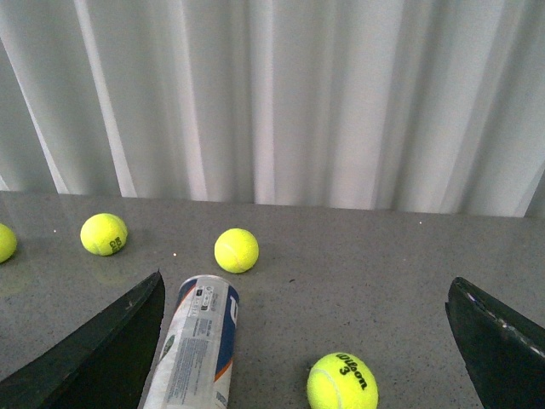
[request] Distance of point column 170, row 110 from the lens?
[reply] 66.1 centimetres.
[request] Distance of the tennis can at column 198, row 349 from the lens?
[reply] 33.3 centimetres.
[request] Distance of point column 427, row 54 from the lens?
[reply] 58.4 centimetres.
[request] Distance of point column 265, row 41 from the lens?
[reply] 55.2 centimetres.
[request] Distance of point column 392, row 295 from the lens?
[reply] 49.5 centimetres.
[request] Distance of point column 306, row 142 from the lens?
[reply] 67.3 centimetres.
